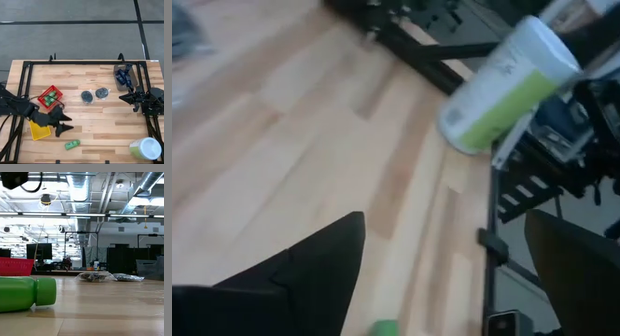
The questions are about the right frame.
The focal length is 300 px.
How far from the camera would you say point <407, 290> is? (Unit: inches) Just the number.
12.7
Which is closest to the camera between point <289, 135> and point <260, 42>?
point <289, 135>
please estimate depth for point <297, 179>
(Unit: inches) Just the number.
13.0
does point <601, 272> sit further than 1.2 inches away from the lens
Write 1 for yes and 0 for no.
1
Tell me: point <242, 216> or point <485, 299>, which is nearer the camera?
point <242, 216>
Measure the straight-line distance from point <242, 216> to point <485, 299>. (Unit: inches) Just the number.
11.6
